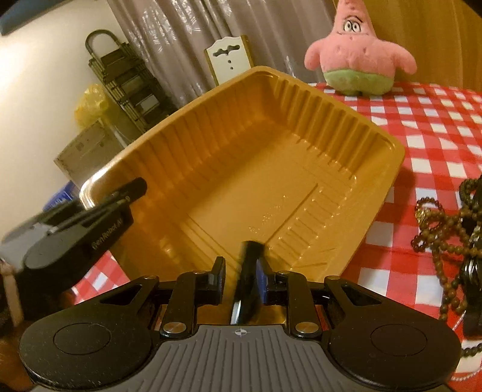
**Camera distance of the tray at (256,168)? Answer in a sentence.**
Measured from the camera, the tray at (256,168) is 10.6 in away.

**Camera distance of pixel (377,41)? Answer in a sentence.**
Measured from the camera, pixel (377,41) is 10.9 in away.

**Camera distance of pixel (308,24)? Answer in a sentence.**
Measured from the camera, pixel (308,24) is 37.2 in away.

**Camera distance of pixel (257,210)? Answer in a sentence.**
Measured from the camera, pixel (257,210) is 9.4 in away.

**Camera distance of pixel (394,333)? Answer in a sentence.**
Measured from the camera, pixel (394,333) is 1.8 in away.

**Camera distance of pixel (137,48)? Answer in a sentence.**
Measured from the camera, pixel (137,48) is 62.4 in away.

